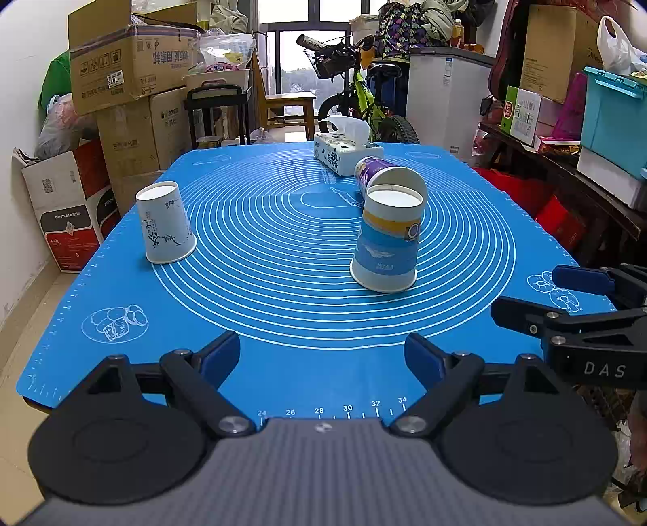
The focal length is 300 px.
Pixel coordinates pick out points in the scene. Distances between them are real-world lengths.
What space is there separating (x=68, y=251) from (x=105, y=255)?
92.2cm

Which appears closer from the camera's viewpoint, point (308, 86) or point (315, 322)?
point (315, 322)

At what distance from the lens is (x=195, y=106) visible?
76.9cm

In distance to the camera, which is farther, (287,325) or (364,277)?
(364,277)

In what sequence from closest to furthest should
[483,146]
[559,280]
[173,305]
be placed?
[559,280] → [173,305] → [483,146]

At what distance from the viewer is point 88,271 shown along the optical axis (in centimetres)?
29.1

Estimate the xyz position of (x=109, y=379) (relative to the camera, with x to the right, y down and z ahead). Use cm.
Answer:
(-6.8, 3.6, 7.2)

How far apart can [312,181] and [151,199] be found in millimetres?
280

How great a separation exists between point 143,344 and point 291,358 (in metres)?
0.130

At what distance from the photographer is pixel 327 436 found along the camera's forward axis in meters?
0.055

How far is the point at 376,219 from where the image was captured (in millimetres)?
248

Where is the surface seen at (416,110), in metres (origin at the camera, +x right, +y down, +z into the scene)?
(0.573, -0.961, 1.660)

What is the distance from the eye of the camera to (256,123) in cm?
183.2

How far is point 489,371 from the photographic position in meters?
0.087

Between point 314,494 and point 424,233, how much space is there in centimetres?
35.7

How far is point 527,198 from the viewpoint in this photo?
993 mm

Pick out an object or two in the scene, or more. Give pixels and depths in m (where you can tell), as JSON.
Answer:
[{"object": "purple paper cup", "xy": [384, 176], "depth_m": 0.333}, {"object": "blue mat", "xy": [283, 316], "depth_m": 0.253}, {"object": "bicycle", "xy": [364, 97]}, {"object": "tissue box", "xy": [346, 152], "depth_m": 0.480}]

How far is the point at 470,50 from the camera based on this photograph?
1167 mm
